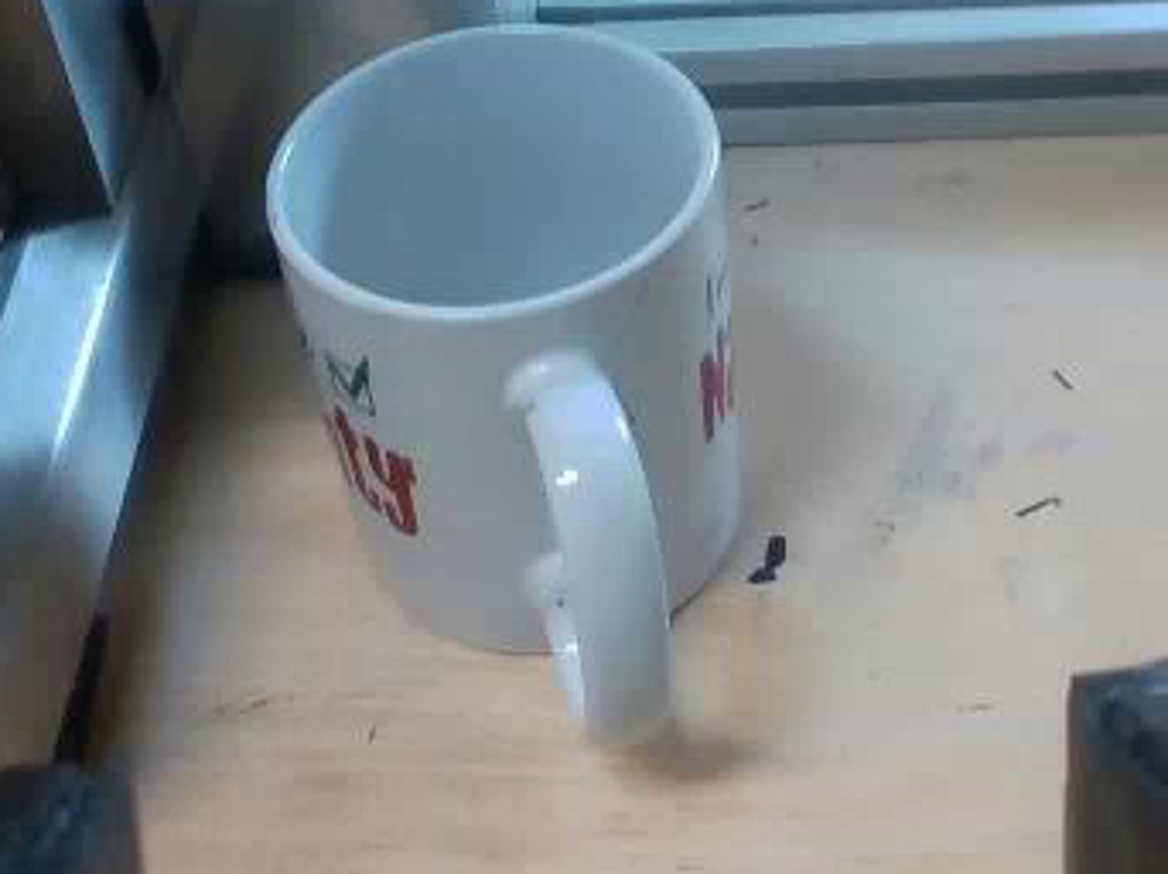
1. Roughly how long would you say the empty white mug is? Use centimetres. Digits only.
11.9
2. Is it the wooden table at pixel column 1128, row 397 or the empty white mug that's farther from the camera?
wooden table
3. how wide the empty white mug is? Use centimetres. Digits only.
7.4
